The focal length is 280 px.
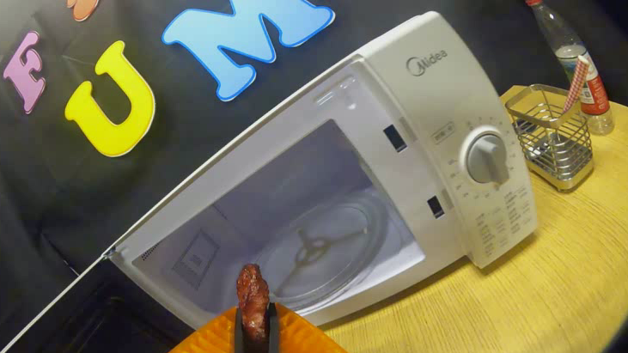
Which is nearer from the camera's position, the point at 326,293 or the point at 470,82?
the point at 470,82

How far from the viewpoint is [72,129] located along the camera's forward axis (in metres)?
0.59

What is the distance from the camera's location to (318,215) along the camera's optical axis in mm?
455

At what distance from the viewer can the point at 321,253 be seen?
36.1 centimetres

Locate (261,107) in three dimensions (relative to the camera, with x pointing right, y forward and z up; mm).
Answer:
(-107, 582, 171)

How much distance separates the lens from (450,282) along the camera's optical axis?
0.24 metres

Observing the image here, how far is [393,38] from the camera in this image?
14.7 cm

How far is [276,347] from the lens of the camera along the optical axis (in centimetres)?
8.8

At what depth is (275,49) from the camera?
0.55 meters

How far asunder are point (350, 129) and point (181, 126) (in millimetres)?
539

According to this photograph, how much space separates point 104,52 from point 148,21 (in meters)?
0.17

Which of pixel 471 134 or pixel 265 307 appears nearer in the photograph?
pixel 265 307

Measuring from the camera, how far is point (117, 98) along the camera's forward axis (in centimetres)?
57.7

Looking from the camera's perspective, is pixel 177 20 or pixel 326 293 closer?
pixel 326 293

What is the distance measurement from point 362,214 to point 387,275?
0.13m

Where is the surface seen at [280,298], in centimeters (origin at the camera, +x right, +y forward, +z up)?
(-3.6, 32.0, -17.4)

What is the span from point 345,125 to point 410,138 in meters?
0.04
